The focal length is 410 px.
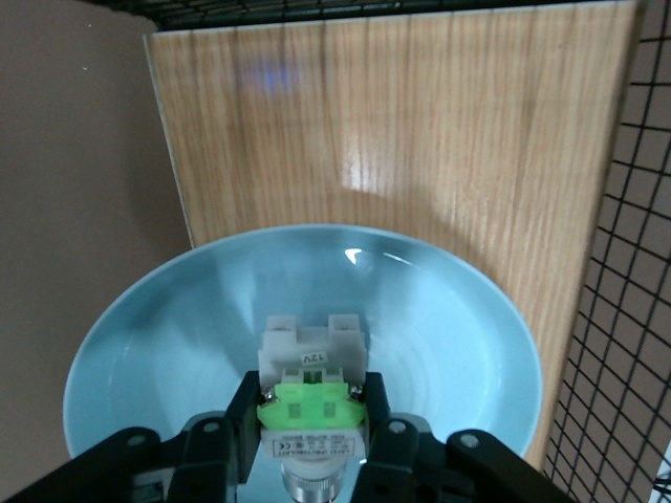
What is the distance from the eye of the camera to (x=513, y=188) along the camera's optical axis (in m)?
0.147

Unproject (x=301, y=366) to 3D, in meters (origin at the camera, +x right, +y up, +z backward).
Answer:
(-0.013, -0.037, -0.138)

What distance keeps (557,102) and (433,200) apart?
5.2 centimetres

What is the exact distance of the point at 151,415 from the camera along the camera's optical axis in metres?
0.165

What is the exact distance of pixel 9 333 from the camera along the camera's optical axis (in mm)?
321

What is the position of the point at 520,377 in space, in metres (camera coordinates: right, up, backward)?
(0.075, -0.050, -0.166)

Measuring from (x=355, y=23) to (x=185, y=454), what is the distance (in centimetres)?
12.8

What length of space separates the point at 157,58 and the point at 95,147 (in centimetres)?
18.9

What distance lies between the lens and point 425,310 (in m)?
0.158

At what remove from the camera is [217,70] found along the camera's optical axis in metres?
0.120

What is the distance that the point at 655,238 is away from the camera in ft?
0.453

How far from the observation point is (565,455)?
0.201 meters

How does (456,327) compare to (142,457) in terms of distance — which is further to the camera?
(456,327)

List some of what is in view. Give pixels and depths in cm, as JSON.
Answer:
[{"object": "plate", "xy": [147, 346], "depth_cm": 14.8}, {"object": "button", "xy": [311, 403], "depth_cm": 13.5}]

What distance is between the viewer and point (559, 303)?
17.2 centimetres

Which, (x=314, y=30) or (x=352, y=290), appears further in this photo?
(x=352, y=290)

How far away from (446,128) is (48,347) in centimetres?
35.5
